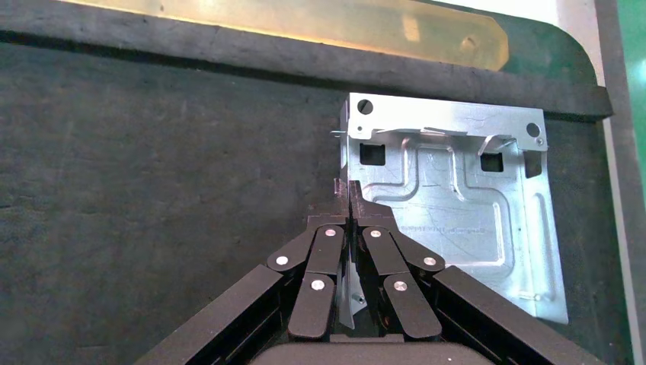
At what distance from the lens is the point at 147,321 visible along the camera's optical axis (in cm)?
15.5

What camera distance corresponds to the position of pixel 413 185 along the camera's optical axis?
0.181m

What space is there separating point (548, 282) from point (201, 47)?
22.5cm

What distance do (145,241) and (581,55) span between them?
308 mm

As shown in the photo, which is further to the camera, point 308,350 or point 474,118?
point 474,118

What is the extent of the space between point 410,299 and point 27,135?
0.633 ft

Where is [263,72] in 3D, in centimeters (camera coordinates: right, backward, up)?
(-3.5, -18.9, 6.5)

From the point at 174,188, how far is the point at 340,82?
0.361 ft

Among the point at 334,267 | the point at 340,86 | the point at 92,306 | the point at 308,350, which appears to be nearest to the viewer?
the point at 308,350

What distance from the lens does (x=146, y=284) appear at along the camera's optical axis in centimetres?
15.8

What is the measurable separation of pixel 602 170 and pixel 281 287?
9.69 inches

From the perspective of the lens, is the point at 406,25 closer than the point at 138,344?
No

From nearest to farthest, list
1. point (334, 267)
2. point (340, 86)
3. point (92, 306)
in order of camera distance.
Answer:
point (334, 267) → point (92, 306) → point (340, 86)

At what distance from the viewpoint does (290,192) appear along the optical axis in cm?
18.2

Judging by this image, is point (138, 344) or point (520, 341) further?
point (138, 344)

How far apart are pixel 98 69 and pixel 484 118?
0.687ft

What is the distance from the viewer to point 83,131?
167 millimetres

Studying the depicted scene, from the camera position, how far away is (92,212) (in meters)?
0.160

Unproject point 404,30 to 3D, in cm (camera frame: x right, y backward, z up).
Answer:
(5.1, -21.5, 10.2)

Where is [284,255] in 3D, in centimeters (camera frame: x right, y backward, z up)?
(-1.3, -10.3, -2.2)

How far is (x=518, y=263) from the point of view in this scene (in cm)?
17.7

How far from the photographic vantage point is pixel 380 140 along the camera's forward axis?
0.182 metres

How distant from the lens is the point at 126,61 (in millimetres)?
178
